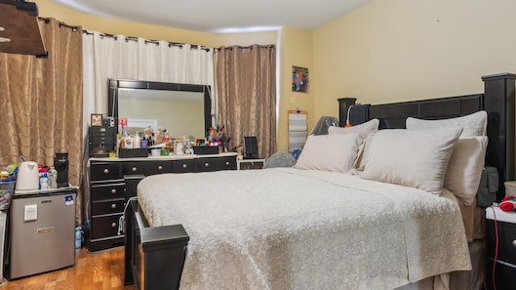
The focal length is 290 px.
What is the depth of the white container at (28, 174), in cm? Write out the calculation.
Opposite edges: (27, 161), (27, 191)
True size ≈ 25.5 cm
Size in pixels = 191 - 161 = 30 px
Distance = focal length * true size / size in pixels = 290 * 25.5 / 30 = 246.5 cm
